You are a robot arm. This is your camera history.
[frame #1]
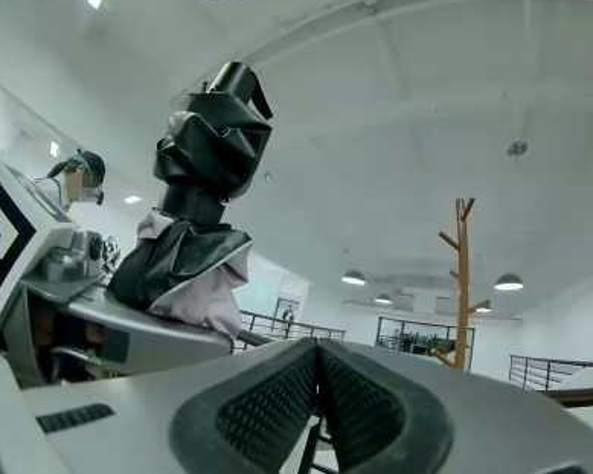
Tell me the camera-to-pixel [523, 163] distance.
about 2.18 m
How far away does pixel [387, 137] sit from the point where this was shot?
about 2.80 m
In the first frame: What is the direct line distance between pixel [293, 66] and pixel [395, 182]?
about 2.39 m
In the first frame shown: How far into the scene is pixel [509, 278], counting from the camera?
about 3.12 m
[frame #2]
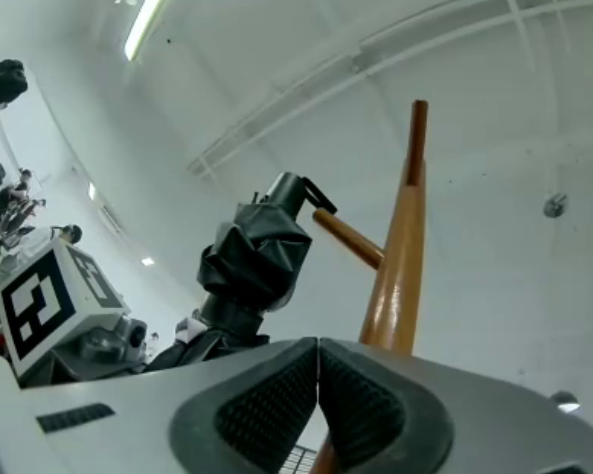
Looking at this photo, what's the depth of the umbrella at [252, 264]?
about 0.16 m
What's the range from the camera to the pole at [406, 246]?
about 0.15 m
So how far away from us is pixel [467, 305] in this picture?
about 2.77 m
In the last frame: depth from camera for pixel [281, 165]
about 2.81 m
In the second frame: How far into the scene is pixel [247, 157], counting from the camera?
about 2.95 m
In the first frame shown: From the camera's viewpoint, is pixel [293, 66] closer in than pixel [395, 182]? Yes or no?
yes
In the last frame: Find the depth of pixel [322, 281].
about 3.82 m
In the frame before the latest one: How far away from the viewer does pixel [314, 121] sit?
about 2.92 m
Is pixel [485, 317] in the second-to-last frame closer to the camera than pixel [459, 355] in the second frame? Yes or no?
no
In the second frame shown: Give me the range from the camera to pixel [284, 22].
about 1.55 m
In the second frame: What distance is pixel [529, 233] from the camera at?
about 1.75 m
